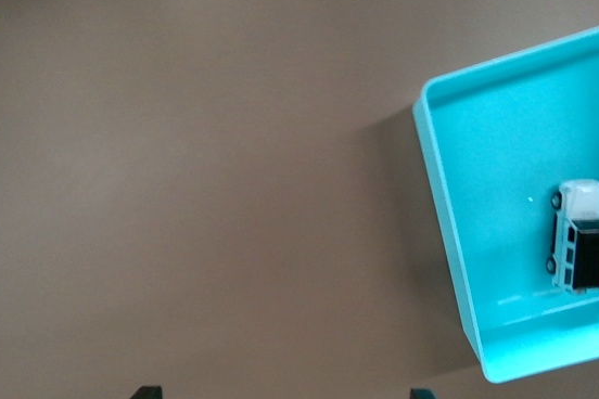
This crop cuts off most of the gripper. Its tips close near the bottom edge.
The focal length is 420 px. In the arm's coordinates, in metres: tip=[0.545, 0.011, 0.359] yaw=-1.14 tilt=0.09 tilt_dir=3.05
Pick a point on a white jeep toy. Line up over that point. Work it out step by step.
White jeep toy: pixel (577, 242)
Going straight down, the gripper lands at: (319, 238)
Gap right in the image: about 0.289 m
Gap up in the image: about 0.003 m
Image right, in the arm's axes = (cos(yaw), sin(yaw)) = (cos(-1.14), sin(-1.14)) = (0.418, -0.909)
Image up, in the arm's axes = (-sin(yaw), cos(yaw)) = (0.909, 0.418)
Move = gap right * image right + gap up * image up = 0.289 * (0.418, -0.909) + 0.003 * (0.909, 0.418) = (0.124, -0.261) m
New position = tip + move = (0.545, 0.011) + (0.124, -0.261) = (0.669, -0.250) m
Distance to move = sqrt(0.124^2 + (-0.261)^2) = 0.289 m
Lined up already (within 0.02 m)? 0.289 >= 0.02, so no
